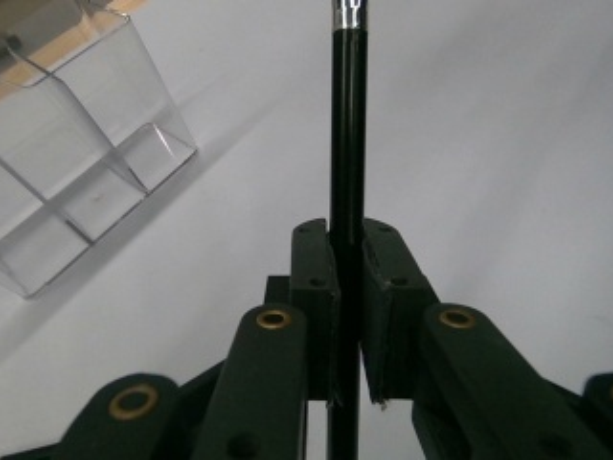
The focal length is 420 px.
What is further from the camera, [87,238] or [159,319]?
[87,238]

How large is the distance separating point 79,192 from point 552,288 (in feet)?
0.728

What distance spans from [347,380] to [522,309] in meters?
0.116

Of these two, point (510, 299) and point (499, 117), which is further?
point (499, 117)

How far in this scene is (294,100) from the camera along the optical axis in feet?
0.882

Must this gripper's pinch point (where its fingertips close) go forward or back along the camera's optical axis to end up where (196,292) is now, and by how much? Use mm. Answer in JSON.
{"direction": "forward", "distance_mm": 87}

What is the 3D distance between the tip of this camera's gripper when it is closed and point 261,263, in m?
0.094

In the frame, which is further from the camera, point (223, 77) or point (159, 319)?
point (223, 77)

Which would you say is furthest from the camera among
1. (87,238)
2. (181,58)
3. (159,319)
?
(181,58)

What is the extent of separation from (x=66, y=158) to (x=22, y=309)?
8.6 centimetres

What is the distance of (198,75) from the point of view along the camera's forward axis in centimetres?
30.6

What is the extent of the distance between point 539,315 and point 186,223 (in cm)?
17.3

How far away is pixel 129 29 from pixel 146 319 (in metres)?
0.135

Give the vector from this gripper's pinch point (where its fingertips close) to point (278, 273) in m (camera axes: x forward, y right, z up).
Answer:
(0.084, -0.021, -0.013)

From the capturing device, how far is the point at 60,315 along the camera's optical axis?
20.7 cm

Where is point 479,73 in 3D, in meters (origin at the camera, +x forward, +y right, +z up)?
(0.251, 0.104, 0.094)

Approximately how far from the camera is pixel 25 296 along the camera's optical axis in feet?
0.696

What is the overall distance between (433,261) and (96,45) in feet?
0.582

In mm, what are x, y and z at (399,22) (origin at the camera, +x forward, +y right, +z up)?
(297, 66, 149)

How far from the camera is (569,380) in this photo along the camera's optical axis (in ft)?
0.493

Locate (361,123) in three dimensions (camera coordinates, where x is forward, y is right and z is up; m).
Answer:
(0.080, 0.010, 0.020)

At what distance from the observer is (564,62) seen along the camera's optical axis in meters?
0.243

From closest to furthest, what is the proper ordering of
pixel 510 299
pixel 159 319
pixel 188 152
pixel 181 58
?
pixel 510 299, pixel 159 319, pixel 188 152, pixel 181 58

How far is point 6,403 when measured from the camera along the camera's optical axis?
7.27 inches

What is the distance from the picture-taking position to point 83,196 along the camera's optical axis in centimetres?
20.9

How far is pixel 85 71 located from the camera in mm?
181

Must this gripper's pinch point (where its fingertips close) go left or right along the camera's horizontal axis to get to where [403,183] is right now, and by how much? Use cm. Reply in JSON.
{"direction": "right", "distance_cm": 4.2}
